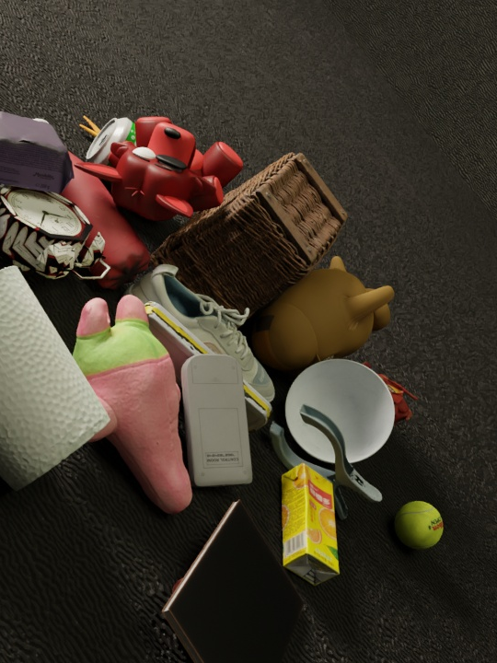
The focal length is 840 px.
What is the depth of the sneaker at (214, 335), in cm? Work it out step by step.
Edges: (132, 282), (274, 392)
True span across the line of sight ≈ 22.6 cm
Span in the image = √((274 − 132)² + (392 − 282)²) = 180 px
Distance from the camera = focal length × true span / span in the image = 840 × 22.6 / 180 = 105.5 cm
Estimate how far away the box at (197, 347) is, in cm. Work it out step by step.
Edges: (145, 302), (268, 422)
True span across the line of sight ≈ 20.6 cm
Span in the image = √((268 − 145)² + (422 − 302)²) = 172 px
Distance from the camera = focal length × true span / span in the image = 840 × 20.6 / 172 = 100.6 cm
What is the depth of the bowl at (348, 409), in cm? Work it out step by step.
Edges: (284, 411), (395, 411)
True span across the line of sight ≈ 15.0 cm
Span in the image = 395 − 284 = 111 px
Distance from the camera = focal length × true span / span in the image = 840 × 15.0 / 111 = 113.5 cm
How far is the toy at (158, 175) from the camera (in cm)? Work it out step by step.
Edges: (92, 141), (223, 199)
True span across the line of sight ≈ 17.9 cm
Span in the image = √((223 − 92)² + (199 − 141)²) = 143 px
Distance from the camera = focal length × true span / span in the image = 840 × 17.9 / 143 = 105.1 cm
